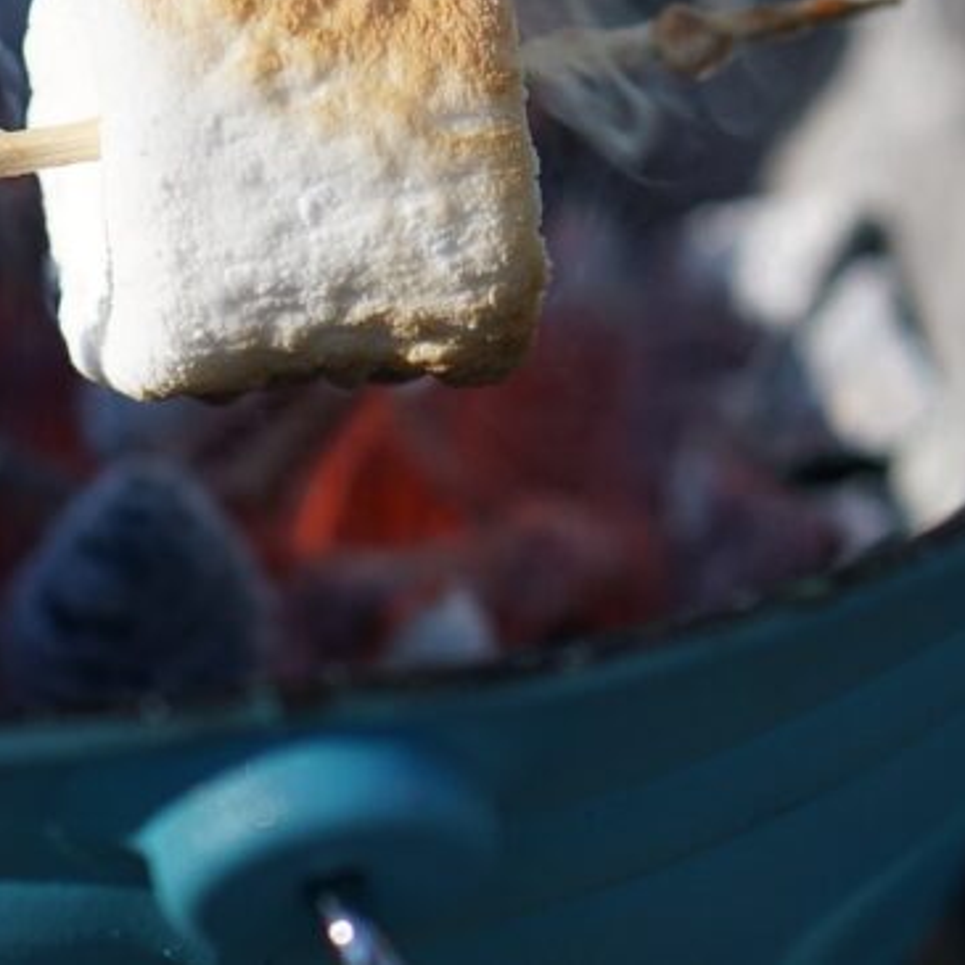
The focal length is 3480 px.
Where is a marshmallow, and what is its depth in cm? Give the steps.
Location: (289, 154)
Edge pixels: (25, 54), (543, 249)
Size in pixels = sqrt((543 - 25)**2 + (249 - 54)**2) = 553 px
Actual size ~ 3.6 cm
Distance from the camera = focal length * actual size / size in pixels = 3480 * 3.6 / 553 = 22.7 cm
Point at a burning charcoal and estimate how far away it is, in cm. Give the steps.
Location: (136, 598)
Edge pixels: (1, 659), (247, 548)
Size in pixels = sqrt((247 - 1)**2 + (659 - 548)**2) = 270 px
Actual size ~ 2.3 cm
Distance from the camera = focal length * actual size / size in pixels = 3480 * 2.3 / 270 = 29.6 cm
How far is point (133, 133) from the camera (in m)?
0.222
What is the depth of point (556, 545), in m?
0.314
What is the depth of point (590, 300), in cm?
32.3
